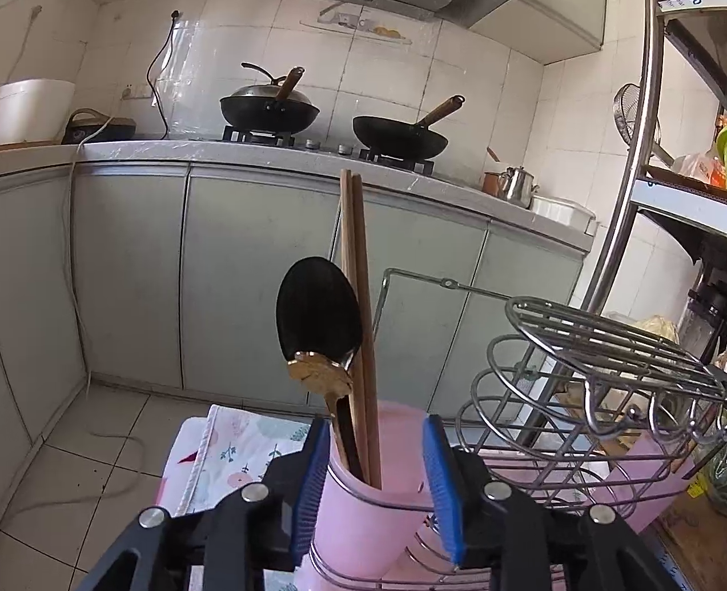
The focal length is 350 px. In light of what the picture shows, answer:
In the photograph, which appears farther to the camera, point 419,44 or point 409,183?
point 419,44

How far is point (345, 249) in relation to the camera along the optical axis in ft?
0.481

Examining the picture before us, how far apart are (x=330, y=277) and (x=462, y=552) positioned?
10.1 centimetres

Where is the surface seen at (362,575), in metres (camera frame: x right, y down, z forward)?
(-0.002, 0.172, 0.168)

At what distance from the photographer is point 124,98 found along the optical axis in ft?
3.448

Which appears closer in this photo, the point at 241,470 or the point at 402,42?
the point at 241,470

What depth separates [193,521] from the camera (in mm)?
64

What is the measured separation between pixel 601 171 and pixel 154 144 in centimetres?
129.7

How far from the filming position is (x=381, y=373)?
102.8 centimetres

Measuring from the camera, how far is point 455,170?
1370mm

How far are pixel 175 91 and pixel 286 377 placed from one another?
121.5 cm

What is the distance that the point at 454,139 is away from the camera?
1326mm

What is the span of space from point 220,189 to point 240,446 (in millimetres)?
667

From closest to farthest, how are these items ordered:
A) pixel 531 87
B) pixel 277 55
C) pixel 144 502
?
pixel 144 502, pixel 277 55, pixel 531 87

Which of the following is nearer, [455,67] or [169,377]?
[169,377]

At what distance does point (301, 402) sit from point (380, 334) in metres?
0.325

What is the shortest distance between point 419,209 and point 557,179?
686 mm

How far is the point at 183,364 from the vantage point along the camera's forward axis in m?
0.931

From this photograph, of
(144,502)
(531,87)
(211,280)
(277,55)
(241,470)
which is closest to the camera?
(241,470)

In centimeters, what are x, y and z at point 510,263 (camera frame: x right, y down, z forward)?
(41.6, -10.0, 94.5)

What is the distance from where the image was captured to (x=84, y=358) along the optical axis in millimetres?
869

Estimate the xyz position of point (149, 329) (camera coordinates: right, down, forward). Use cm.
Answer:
(-61.8, 8.0, 87.7)

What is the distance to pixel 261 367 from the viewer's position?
3.180ft
